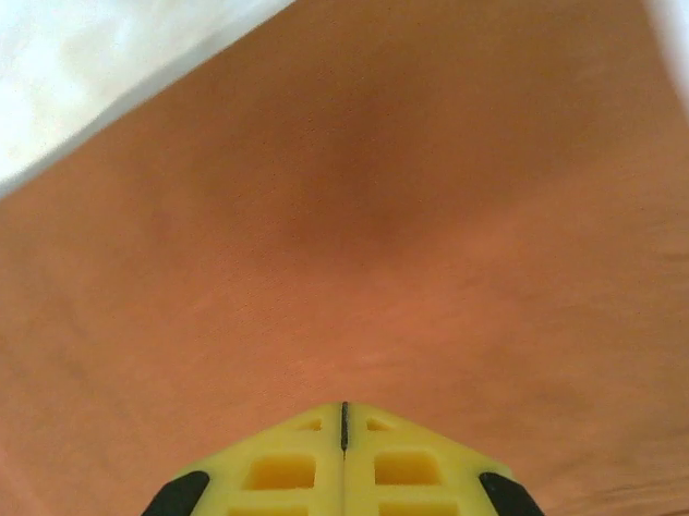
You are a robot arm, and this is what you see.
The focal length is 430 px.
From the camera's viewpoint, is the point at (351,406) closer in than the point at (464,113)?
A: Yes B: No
A: Yes
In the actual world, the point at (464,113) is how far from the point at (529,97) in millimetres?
18 mm
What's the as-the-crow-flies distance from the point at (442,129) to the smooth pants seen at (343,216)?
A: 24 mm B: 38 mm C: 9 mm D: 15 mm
B: 38 mm
